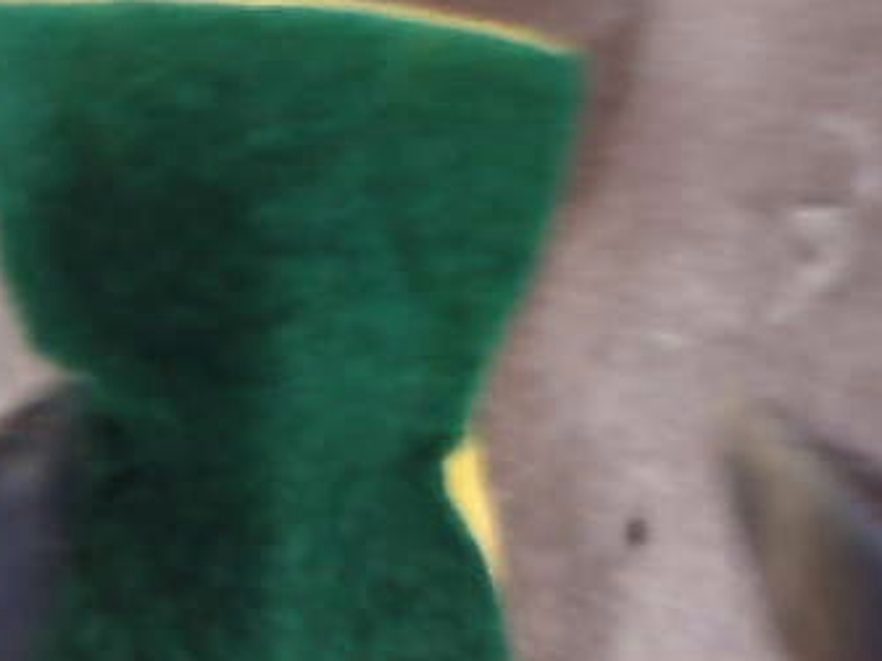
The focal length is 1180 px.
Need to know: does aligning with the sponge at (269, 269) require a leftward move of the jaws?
Yes
